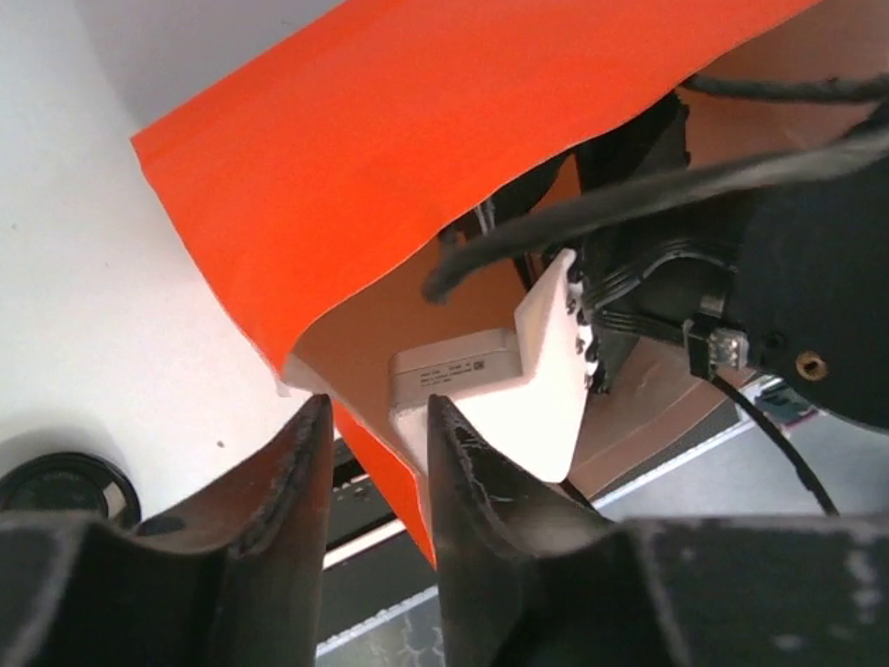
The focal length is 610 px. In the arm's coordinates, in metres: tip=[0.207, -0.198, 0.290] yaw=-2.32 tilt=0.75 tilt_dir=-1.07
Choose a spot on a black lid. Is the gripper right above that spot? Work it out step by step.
Black lid: at (69, 480)
Spot straight below the gripper: (266, 289)
Gap right in the picture ≈ -0.131 m
Gap up in the picture ≈ -0.118 m
Picture right, in the arm's axes = (cos(yaw), sin(yaw)) = (cos(-2.32), sin(-2.32)) = (-0.681, -0.732)
Picture up, in the arm's axes = (-sin(yaw), cos(yaw)) = (0.732, -0.681)
Move = gap right * picture right + gap up * picture up = -0.131 * (-0.681, -0.732) + (-0.118) * (0.732, -0.681) = (0.003, 0.176) m
Target = tip + move = (0.207, -0.198) + (0.003, 0.176) = (0.210, -0.022) m
Length of the move = sqrt(0.003^2 + 0.176^2) = 0.176 m
Lined up (within 0.02 m)? 0.176 >= 0.02, so no
